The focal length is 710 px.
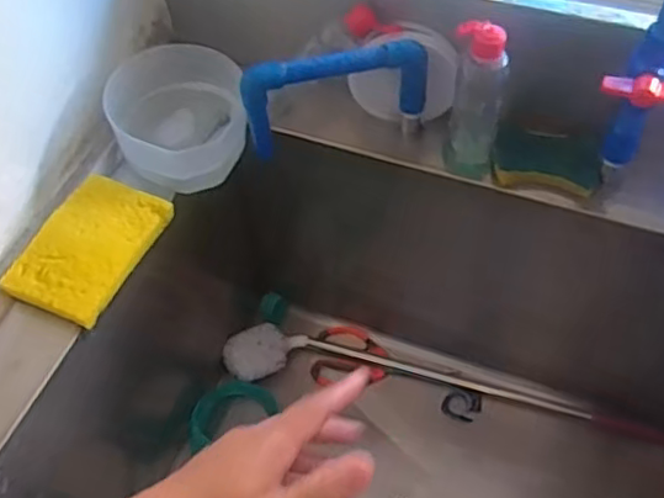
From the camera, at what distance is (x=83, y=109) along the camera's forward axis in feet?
2.416

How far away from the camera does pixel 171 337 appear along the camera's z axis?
0.993 meters

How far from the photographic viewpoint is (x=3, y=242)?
647 millimetres

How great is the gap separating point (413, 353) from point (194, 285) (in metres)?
0.328

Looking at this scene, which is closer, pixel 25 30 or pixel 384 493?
pixel 25 30

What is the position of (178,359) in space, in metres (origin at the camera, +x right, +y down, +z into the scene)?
(-0.219, 0.157, 1.005)

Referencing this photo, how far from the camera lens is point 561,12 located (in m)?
0.638

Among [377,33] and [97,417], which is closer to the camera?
[377,33]

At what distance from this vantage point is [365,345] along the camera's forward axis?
1.025m

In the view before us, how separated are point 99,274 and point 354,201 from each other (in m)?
0.515

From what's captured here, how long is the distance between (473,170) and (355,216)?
37.0cm

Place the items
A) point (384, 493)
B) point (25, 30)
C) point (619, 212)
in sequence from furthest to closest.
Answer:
point (384, 493) > point (619, 212) > point (25, 30)

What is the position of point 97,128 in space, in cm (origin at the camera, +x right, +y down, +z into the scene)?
(-24.7, -12.7, 73.8)

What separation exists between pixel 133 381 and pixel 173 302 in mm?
119

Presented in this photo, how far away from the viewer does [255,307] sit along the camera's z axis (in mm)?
1056

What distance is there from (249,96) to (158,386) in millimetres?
496

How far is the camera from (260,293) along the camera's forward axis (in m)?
1.057

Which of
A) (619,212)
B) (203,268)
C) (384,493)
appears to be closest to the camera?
(619,212)

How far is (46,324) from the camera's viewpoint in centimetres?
63.8

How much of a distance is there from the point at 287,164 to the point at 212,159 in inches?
13.02

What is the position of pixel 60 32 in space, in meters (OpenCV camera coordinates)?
(-0.264, -0.210, 0.679)

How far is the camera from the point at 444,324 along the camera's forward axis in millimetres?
1053

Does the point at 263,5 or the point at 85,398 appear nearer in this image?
the point at 263,5
